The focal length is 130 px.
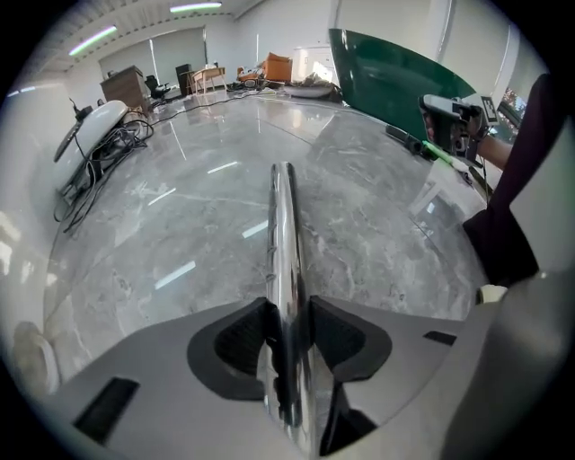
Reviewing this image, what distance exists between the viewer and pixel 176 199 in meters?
0.165

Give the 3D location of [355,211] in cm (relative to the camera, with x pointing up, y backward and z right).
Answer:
(2.8, -17.2, 9.2)

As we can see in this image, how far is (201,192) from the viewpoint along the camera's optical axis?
0.174m

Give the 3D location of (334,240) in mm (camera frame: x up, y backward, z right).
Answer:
(-9, -146, 53)

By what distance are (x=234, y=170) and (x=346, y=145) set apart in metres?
0.273

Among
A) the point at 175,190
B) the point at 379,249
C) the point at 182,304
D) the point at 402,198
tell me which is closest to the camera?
the point at 182,304

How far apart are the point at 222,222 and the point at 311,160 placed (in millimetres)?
191

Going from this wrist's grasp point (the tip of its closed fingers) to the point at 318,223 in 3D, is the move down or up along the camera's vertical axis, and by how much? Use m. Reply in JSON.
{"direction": "up", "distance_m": 0.064}

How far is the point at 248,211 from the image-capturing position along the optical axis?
16.0 cm

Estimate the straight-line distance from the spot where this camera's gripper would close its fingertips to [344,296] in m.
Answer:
0.047

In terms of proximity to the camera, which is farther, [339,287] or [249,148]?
[249,148]

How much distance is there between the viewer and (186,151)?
246mm

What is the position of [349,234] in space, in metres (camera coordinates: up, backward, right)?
(-0.002, -0.152, 0.074)

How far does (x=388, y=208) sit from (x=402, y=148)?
44.7cm

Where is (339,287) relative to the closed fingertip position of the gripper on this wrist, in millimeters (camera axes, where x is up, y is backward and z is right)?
(0, -9, 41)

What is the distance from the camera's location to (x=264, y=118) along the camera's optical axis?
1.256 feet

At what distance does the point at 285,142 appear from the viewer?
27.1 cm

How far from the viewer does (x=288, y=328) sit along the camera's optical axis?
3.37 inches

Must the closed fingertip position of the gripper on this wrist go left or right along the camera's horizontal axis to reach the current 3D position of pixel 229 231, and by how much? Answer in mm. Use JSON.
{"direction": "left", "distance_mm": 72}

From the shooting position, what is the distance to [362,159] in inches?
10.23

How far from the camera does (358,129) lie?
40.3 cm

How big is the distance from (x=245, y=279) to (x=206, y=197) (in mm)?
129

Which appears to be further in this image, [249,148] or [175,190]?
[249,148]

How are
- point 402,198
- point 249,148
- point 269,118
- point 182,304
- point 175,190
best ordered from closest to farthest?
point 182,304
point 175,190
point 402,198
point 249,148
point 269,118

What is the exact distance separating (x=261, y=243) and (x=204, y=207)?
0.311 feet

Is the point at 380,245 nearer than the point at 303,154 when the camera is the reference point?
Yes

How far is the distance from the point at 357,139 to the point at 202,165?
1.349ft
